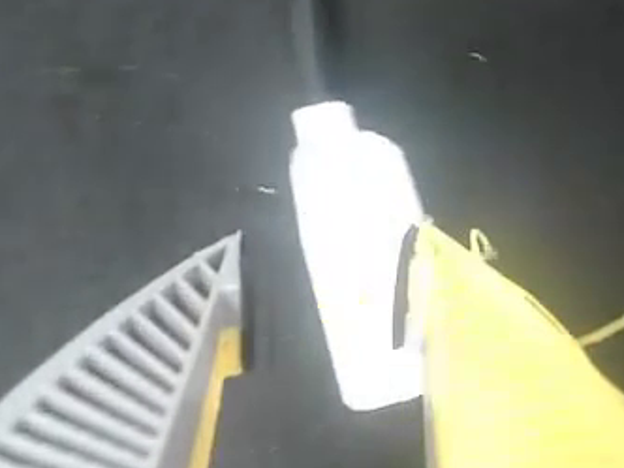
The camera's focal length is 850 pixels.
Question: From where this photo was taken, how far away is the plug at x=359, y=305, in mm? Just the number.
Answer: 150

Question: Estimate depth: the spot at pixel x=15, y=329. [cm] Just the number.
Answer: 19.1

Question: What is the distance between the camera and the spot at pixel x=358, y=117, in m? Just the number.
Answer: 0.179

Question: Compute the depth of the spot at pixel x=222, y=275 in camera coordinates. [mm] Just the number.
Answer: 119

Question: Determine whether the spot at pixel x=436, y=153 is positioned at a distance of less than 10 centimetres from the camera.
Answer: No

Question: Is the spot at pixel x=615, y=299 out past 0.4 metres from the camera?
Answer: No

